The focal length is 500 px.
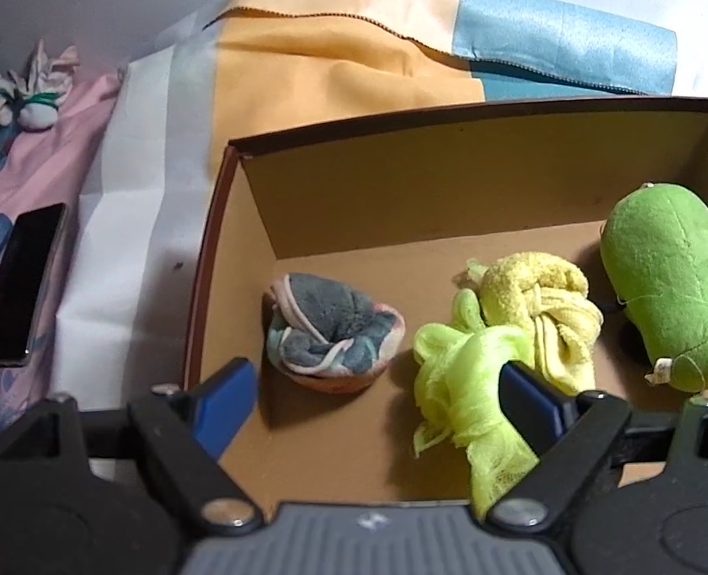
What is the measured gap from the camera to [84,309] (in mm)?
299

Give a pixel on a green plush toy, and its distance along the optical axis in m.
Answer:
(669,284), 0.239 m

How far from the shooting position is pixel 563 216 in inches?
13.05

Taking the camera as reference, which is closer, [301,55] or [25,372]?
[25,372]

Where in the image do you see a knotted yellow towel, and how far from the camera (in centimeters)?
(535, 297), 26.3 centimeters

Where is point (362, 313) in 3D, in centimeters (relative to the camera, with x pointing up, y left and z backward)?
(-1.4, -0.4, -27.5)

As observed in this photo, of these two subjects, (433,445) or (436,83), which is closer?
(433,445)

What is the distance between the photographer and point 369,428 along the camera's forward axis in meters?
0.278

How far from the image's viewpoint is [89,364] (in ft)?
0.970

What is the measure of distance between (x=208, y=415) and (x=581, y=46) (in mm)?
457

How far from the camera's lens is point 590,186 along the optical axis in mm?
308

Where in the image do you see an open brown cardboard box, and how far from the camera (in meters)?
(228,230), 0.253 meters

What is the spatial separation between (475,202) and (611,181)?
99 millimetres

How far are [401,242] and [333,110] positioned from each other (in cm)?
14.4

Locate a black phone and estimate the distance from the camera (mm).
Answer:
(21, 284), 385 mm

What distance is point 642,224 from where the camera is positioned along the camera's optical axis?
0.255 meters

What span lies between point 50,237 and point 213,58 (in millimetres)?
225

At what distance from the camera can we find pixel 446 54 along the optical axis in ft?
1.373

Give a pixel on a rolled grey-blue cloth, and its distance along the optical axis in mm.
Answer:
[331,330], 278 mm

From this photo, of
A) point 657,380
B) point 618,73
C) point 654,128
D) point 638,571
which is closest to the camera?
point 638,571

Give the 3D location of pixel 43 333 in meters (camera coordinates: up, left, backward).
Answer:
(-0.044, 0.264, -0.362)

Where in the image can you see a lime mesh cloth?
(462,391)

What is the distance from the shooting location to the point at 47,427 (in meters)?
0.083
